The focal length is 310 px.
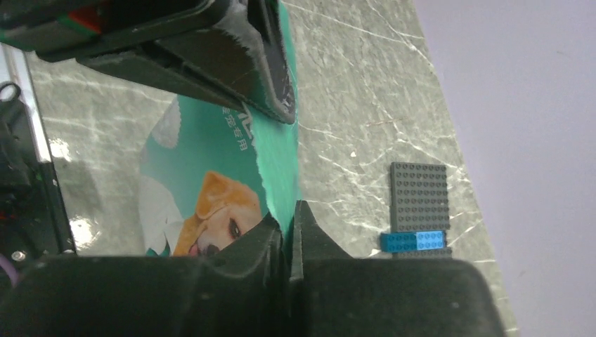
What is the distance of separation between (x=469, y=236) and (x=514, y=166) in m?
0.166

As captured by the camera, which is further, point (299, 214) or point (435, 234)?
point (435, 234)

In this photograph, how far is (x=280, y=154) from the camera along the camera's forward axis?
0.139 m

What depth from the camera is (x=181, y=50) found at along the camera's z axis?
0.232 feet

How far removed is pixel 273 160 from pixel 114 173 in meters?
0.363

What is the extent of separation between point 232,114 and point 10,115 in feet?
1.185

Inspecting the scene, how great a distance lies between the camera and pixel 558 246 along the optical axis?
547 millimetres

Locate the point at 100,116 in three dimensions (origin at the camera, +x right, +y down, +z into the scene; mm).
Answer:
(-274, -68, 408)

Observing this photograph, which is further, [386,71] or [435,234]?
[386,71]

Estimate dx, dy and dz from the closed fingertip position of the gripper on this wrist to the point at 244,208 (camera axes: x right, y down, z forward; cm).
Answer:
(-3.1, 0.7, 3.9)

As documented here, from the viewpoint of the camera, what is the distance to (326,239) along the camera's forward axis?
9.2 cm

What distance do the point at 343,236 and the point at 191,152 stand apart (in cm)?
36.9

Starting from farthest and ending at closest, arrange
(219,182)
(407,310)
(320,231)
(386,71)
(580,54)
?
(386,71), (580,54), (219,182), (320,231), (407,310)

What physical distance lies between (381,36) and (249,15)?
0.601 metres

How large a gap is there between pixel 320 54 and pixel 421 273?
572 millimetres

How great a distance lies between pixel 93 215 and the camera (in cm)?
38.8

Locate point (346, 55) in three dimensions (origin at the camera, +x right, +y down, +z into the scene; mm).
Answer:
(81, -214, 582)

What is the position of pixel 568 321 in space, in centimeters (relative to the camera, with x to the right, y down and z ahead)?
(49.0, 28.6, 56.0)

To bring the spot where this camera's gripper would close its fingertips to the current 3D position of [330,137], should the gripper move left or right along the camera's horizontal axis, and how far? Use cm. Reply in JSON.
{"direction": "right", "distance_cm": 5.4}

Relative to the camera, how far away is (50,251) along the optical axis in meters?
0.359

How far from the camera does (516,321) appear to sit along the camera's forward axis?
2.115 feet

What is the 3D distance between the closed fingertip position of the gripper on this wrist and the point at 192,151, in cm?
9.4

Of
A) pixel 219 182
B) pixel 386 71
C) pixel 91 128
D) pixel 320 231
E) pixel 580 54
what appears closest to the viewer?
pixel 320 231

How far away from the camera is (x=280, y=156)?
0.138 m

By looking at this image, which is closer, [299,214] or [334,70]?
[299,214]

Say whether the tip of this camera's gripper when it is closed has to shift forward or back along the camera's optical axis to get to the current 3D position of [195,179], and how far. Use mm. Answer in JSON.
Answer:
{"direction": "forward", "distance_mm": 61}

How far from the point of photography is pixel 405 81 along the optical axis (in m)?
0.630
